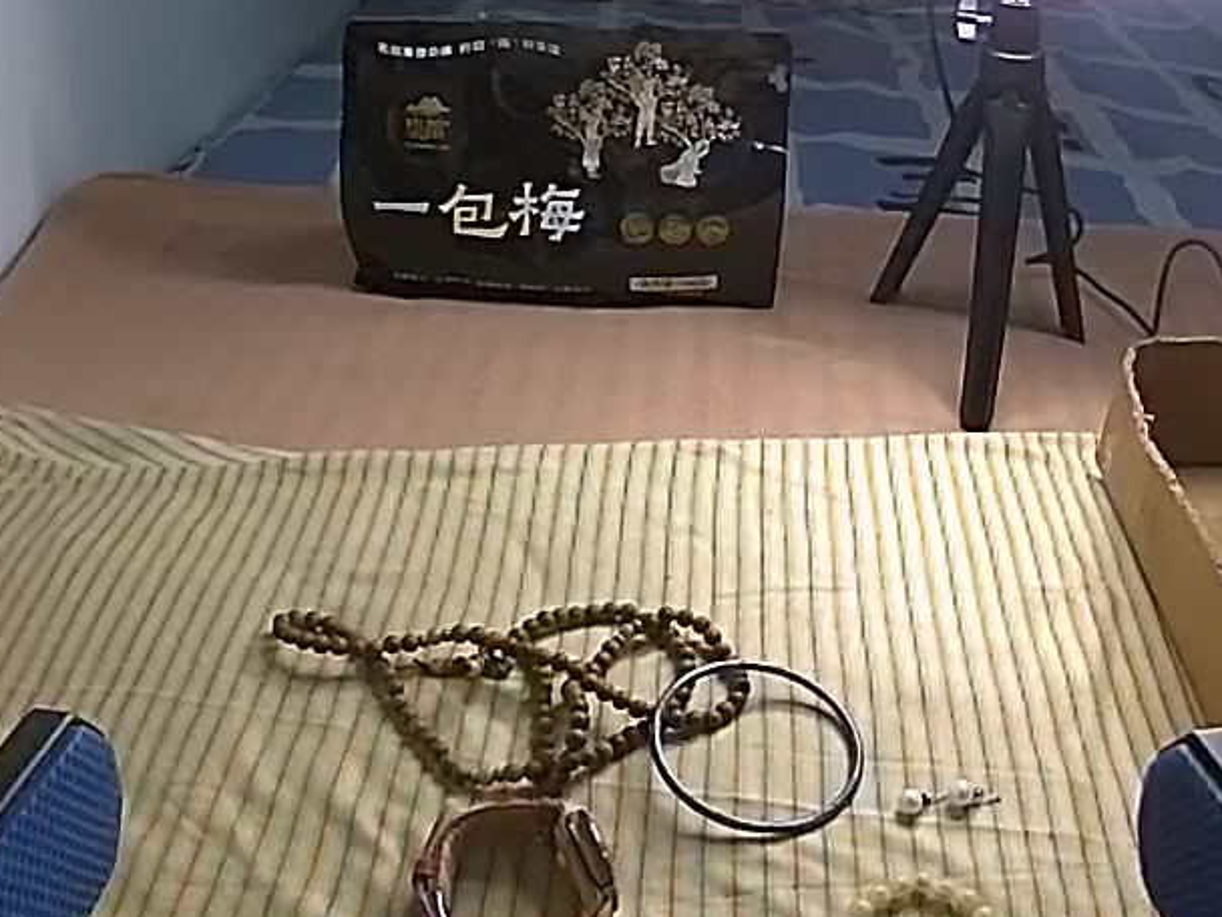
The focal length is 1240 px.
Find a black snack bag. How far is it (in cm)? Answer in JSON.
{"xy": [585, 165], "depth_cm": 63.6}
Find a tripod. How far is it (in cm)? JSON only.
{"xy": [1009, 121], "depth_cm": 55.5}
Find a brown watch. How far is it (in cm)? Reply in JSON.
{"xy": [551, 829], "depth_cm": 35.4}
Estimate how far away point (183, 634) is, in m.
0.427
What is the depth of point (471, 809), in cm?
34.9
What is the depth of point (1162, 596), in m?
0.433
